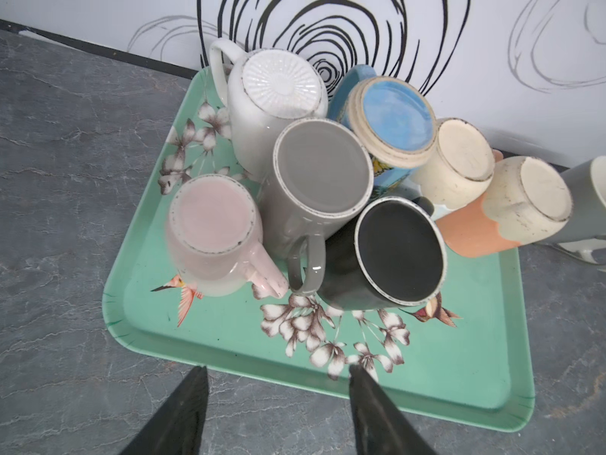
Query: Checking: how far is pixel (216,228) from my camera right now? Answer in meters.
Result: Approx. 0.153 m
Query: Guess how far pixel (7,251) is from the lens. Answer in meters.
Result: Approx. 0.196 m
Query: If you measured straight from pixel (248,154) to pixel (265,96) with a ruler, what would you get? Answer in meters.
Result: Approx. 0.057 m
Query: what is distance between pixel (216,228) and pixel (311,277)
Answer in meters.
Result: Approx. 0.078 m
Query: Of pixel (311,277) and pixel (248,154), which sits deeper in the scene?
Result: Pixel (248,154)
Query: Please tell me the depth of pixel (6,25) as seen from the camera. Answer in meters.
Result: Approx. 0.267 m
